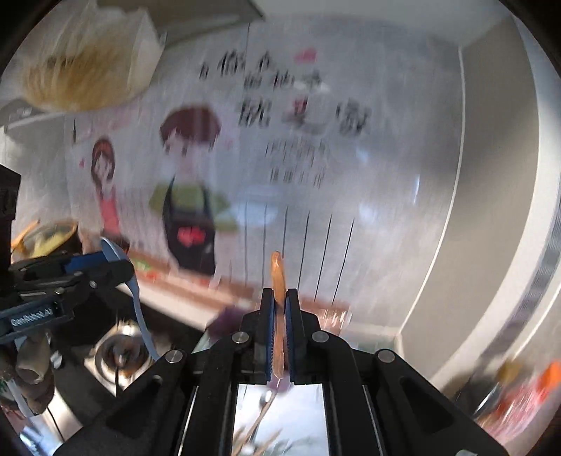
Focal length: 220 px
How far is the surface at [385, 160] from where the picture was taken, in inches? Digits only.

12.1

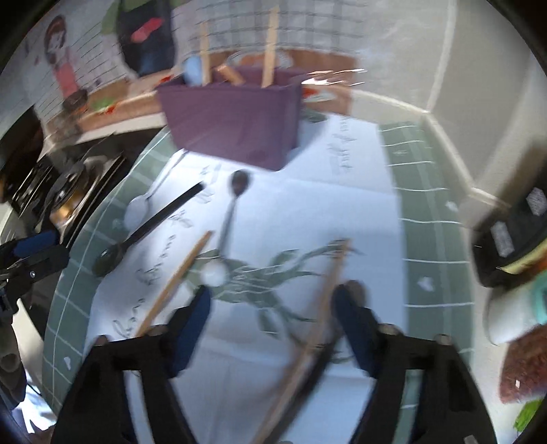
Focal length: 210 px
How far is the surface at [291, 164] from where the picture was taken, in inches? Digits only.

9.7

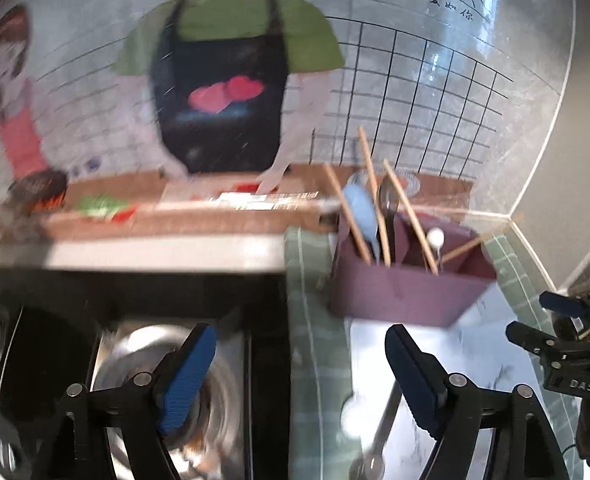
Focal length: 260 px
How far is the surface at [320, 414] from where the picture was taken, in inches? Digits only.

8.2

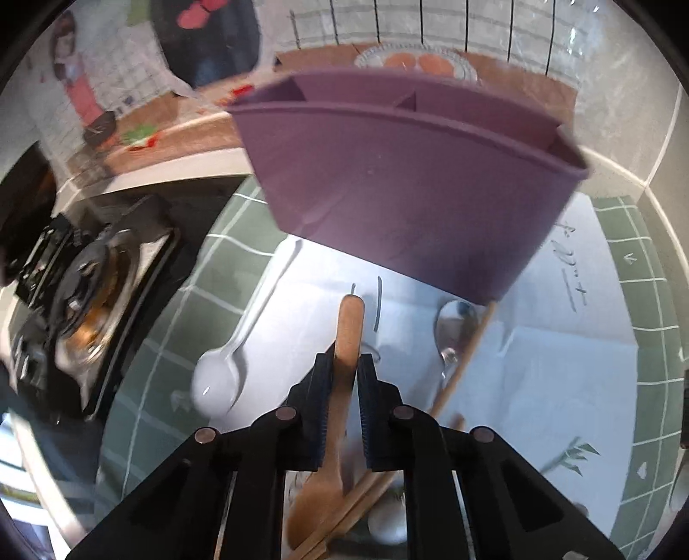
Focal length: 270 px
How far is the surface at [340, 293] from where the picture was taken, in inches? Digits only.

6.5

